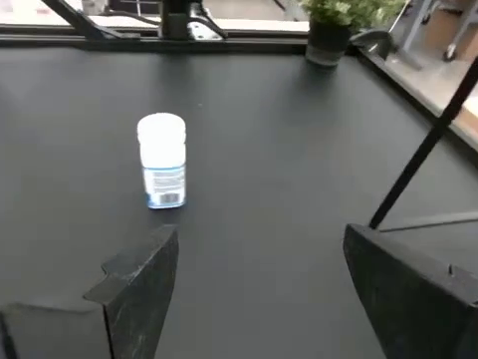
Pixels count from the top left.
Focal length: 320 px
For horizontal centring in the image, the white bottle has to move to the right.
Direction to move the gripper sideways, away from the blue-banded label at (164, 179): right.
